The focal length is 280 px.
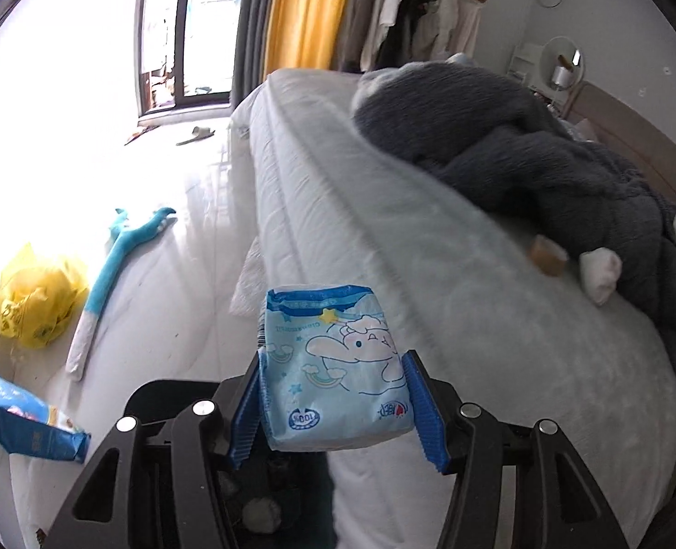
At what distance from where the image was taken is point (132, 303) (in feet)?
1.983

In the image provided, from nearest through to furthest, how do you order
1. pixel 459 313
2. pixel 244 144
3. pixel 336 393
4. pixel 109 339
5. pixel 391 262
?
pixel 336 393 → pixel 459 313 → pixel 391 262 → pixel 109 339 → pixel 244 144

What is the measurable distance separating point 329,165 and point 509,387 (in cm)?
27.6

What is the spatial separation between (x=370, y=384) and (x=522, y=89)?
1.178 ft

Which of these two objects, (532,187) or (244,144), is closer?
(532,187)

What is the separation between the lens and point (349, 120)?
390mm

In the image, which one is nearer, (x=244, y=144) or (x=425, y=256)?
(x=425, y=256)

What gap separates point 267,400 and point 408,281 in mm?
125

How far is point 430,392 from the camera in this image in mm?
87

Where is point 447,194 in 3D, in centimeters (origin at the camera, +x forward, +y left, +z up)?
(26.4, -11.1, 8.2)

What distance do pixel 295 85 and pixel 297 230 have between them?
0.533 m

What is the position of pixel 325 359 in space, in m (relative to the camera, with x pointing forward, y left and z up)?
(0.106, 0.005, -0.033)

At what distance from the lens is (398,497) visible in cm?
12.4

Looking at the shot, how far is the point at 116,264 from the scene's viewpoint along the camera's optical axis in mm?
644

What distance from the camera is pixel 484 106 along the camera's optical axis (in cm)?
21.9

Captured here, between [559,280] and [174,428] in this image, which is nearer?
[174,428]

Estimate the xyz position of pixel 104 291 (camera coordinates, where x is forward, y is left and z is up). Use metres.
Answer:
(0.579, 0.640, -0.040)

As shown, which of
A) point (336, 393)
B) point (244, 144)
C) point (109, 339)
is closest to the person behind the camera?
point (336, 393)

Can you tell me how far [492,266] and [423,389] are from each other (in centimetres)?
15.2

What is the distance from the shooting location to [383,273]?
0.189m

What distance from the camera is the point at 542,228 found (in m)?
0.261

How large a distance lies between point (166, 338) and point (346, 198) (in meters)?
0.561

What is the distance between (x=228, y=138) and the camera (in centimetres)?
135.1
